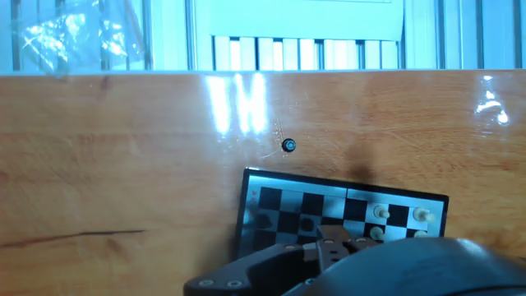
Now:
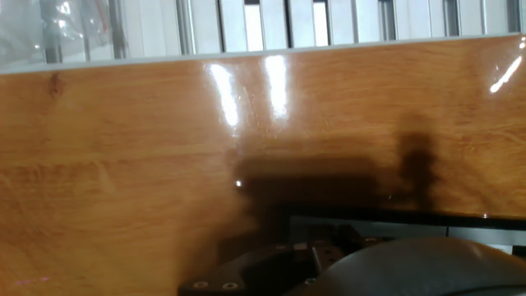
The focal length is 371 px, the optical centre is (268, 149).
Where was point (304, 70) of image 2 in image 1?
[265, 84]
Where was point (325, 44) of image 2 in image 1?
[279, 69]
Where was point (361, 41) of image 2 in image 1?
[302, 69]
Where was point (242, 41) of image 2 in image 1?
[226, 64]
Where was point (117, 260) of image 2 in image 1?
[137, 198]
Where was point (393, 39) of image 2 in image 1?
[322, 68]
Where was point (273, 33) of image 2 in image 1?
[247, 60]
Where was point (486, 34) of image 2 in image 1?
[383, 68]
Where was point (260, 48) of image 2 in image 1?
[238, 69]
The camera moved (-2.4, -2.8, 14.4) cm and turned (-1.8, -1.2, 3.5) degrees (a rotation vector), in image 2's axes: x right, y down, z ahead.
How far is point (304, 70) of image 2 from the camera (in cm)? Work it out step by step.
Same point in image 1: (265, 84)
Lens distortion: small
Corrected for the turn = (265, 84) rotated by (1.8, 1.2, -3.5) degrees = (268, 72)
Parallax in x = 268 − 304 = -36 px
Pixels from centre = 268 − 268 = 0 px
Depth = (focal length × move right − pixels from centre × move ahead) / parallax = (371 × (-2.4) − 0 × 14.4) / (-36) = (-890.4 − 0) / (-36) = -890.4 / (-36) = 24.7 cm
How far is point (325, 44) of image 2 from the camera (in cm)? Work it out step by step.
Same point in image 1: (279, 69)
Lens distortion: small
Corrected for the turn = (279, 69) rotated by (1.8, 1.2, -3.5) degrees = (282, 56)
Parallax in x = 282 − 325 = -43 px
Pixels from centre = 282 − 268 = 14 px
Depth = (focal length × move right − pixels from centre × move ahead) / parallax = (371 × (-2.4) − 14 × 14.4) / (-43) = (-890.4 − 201.6) / (-43) = -1092 / (-43) = 25.4 cm
